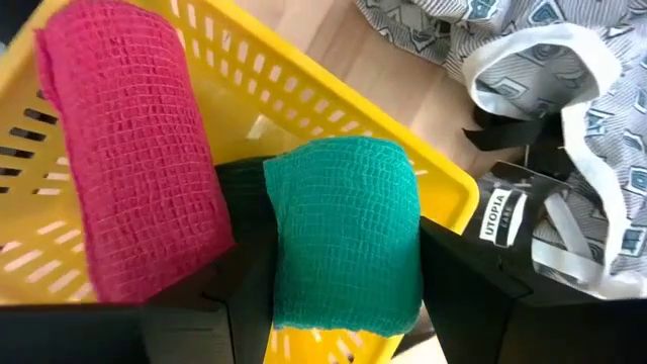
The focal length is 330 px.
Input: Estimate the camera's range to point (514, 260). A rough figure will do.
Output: 19 cm or so.
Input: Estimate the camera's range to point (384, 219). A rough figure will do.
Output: 9 cm or so.
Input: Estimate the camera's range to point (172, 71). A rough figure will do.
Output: 9 cm or so.
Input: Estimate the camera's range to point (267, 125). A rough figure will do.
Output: 17 cm or so.
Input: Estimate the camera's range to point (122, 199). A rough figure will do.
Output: 8 cm or so.
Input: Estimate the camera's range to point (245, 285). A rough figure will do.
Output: 7 cm or so.
